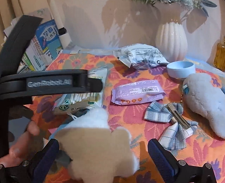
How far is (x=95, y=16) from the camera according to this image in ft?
1.145

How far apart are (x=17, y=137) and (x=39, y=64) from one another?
1.401ft

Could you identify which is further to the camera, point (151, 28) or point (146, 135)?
point (151, 28)

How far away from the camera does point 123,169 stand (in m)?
0.082

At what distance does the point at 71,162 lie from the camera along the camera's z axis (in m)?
0.087

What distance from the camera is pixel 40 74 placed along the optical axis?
6.5 centimetres

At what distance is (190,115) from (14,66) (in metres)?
0.231

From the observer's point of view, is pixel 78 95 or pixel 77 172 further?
pixel 78 95

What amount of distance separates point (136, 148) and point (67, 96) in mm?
154

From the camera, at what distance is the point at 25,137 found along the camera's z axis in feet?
0.270

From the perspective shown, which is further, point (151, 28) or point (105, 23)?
point (105, 23)

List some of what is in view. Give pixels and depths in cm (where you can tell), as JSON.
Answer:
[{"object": "white fluffy plush", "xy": [99, 145], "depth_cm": 9.3}, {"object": "purple tissue pack", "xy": [136, 93], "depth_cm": 15.9}, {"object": "amber bottle", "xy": [221, 54]}, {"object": "grey-blue cloth", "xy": [75, 117]}, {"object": "blue ring bowl", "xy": [180, 69]}, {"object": "plaid bow clip", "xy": [171, 119], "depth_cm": 13.1}]

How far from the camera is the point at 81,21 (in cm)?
37.8

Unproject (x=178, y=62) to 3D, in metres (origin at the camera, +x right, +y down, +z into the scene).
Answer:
(0.158, -0.074, 0.217)

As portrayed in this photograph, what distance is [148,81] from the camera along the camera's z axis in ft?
0.593

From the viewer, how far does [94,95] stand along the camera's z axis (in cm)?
18.1

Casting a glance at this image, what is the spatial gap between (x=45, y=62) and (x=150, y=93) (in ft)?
1.527

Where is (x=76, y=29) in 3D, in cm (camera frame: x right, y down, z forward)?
(-15.1, -28.6, 41.3)
